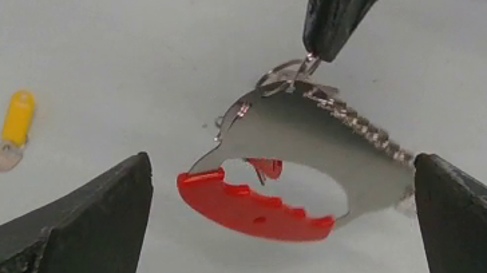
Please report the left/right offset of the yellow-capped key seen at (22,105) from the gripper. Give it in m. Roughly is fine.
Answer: left 0.22 m
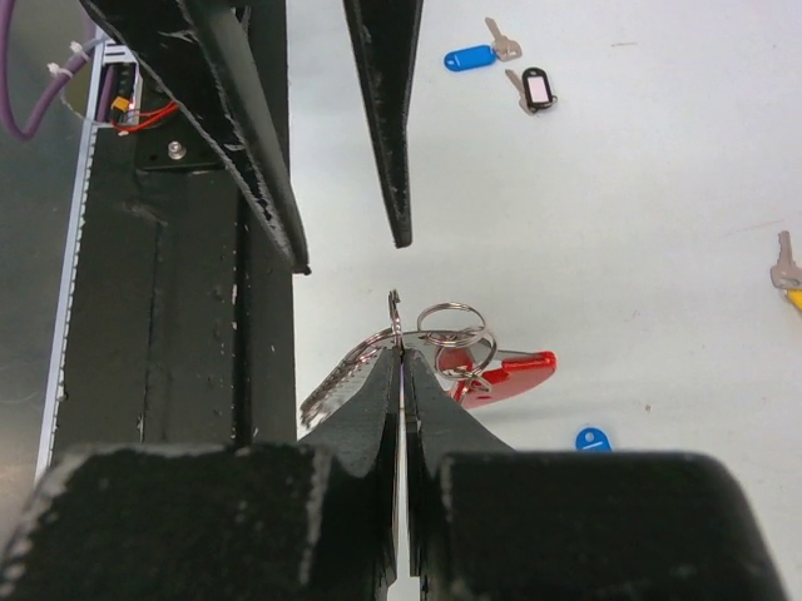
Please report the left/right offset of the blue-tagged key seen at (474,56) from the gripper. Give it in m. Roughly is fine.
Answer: right 0.06 m
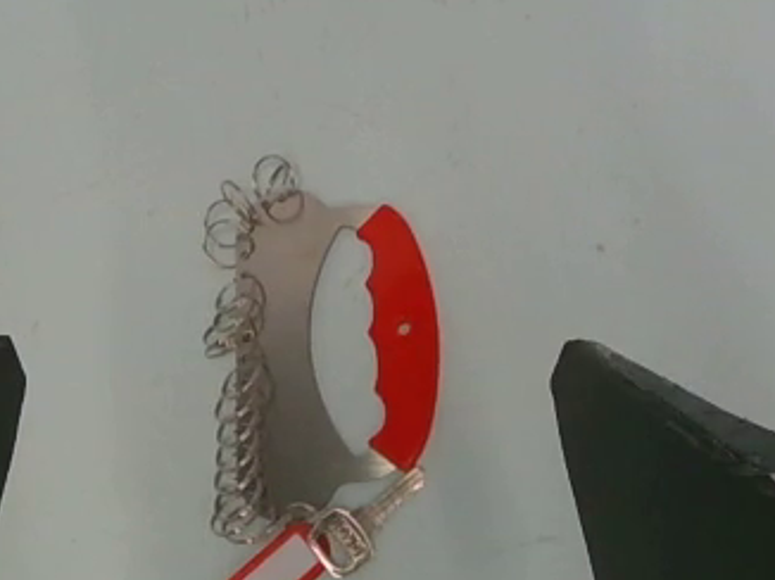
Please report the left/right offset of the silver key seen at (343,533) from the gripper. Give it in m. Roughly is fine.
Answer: right 0.02 m
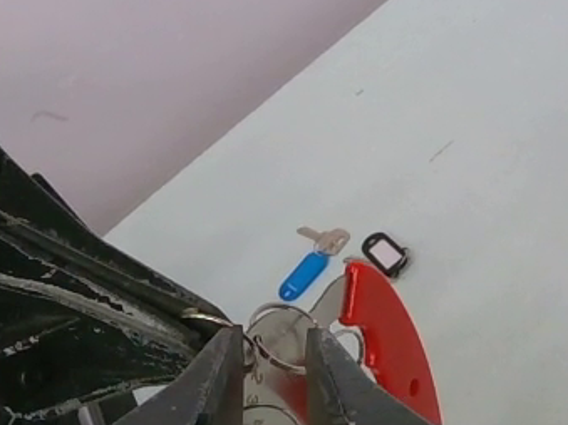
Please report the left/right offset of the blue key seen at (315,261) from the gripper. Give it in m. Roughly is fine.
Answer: right 0.03 m
